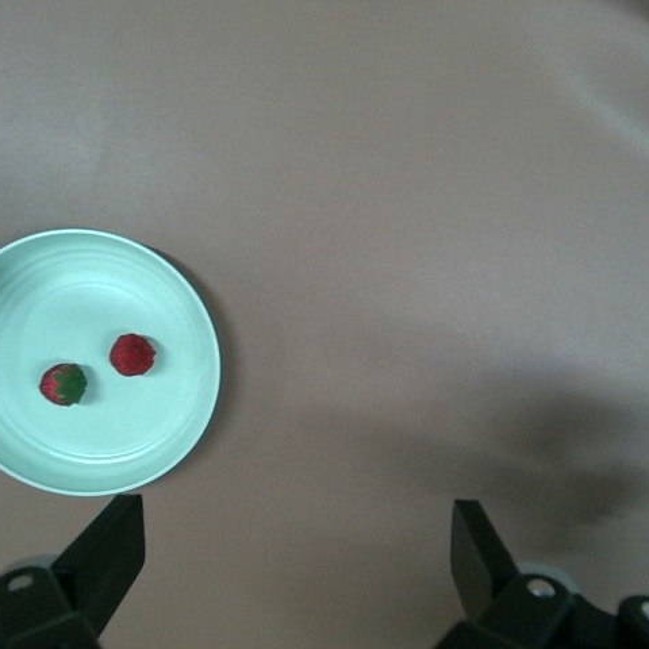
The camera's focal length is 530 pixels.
Turn this picture through a half turn: is the pale mint-green plate seen at [54, 296] then on the right or left of it?
Right
Where would you grab the pale mint-green plate seen at [54, 296], its left or right side, to pull it out toward the nearest side edge of the image?
Left
